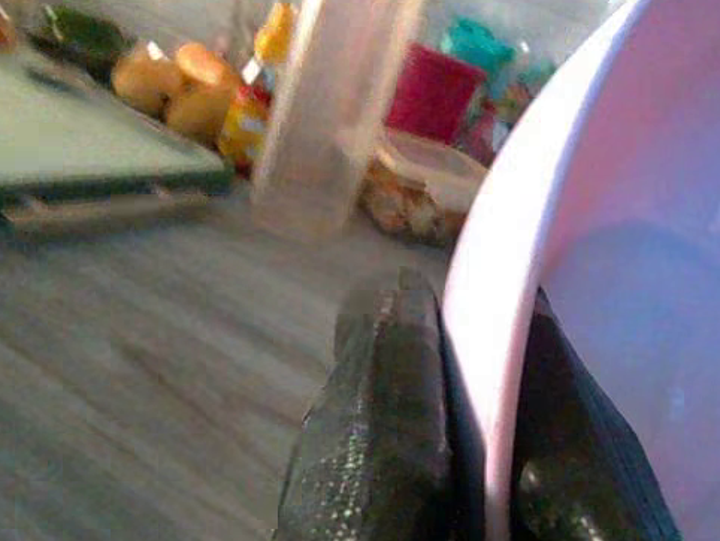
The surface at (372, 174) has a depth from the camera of 21.0 inches.
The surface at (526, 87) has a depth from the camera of 27.8 inches.
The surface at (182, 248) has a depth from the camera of 15.9 inches.
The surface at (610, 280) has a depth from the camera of 4.7 inches.
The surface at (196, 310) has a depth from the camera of 13.4 inches.
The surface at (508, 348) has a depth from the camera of 2.3 inches.
